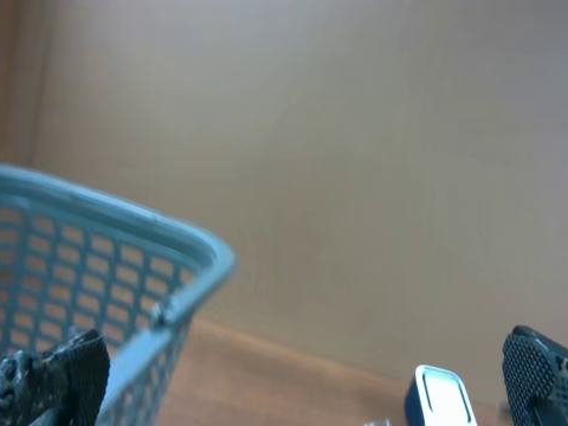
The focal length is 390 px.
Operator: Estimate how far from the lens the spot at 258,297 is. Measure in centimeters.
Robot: 74.3
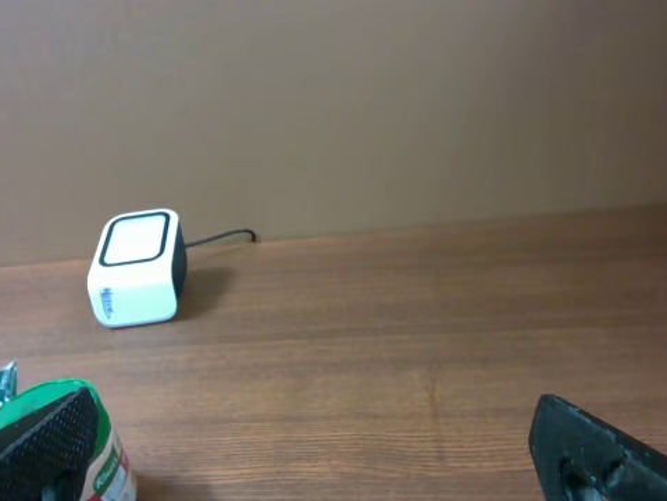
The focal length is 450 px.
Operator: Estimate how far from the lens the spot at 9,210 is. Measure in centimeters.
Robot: 62.2
